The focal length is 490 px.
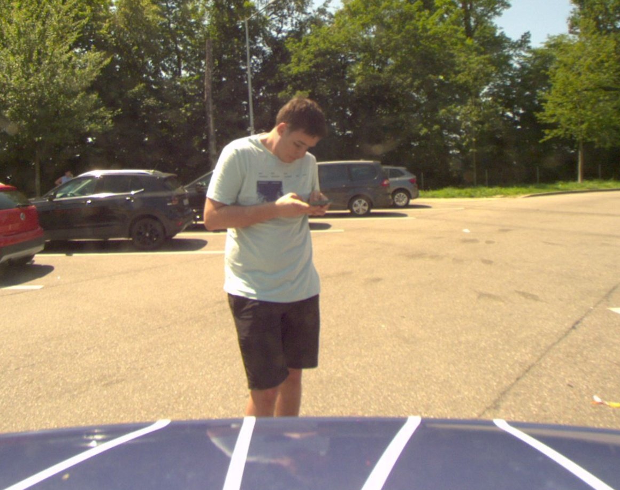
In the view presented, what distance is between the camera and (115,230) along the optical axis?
9159mm

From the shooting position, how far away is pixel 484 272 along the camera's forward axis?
7861 mm

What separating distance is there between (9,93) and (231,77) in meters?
16.3

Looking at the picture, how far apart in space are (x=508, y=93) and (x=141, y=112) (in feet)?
88.8

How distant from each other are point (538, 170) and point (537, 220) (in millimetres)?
24470

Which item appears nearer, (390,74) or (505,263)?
(505,263)

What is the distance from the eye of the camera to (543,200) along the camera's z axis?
2076cm

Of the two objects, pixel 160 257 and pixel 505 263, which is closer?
pixel 505 263

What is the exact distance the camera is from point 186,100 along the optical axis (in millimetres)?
25540

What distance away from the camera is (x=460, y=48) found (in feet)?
97.2

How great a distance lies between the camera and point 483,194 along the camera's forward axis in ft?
74.4

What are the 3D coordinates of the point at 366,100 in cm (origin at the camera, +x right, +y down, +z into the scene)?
(301, -814, 2705)

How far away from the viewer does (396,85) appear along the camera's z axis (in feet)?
88.6

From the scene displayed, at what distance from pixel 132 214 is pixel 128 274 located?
174cm

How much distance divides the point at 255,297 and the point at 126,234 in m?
7.82

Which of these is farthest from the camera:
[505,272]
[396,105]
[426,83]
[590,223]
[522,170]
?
[522,170]

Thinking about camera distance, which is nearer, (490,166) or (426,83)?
(426,83)

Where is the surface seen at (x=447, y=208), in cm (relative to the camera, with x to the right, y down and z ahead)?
(479, -139, 1822)

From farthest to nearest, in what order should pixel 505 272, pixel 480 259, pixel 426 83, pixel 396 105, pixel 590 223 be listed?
pixel 396 105, pixel 426 83, pixel 590 223, pixel 480 259, pixel 505 272

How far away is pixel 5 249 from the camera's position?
6.68 metres

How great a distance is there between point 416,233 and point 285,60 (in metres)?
20.2

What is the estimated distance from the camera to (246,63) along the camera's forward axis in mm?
27113

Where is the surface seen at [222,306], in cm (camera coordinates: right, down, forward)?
(-39, 26, 215)
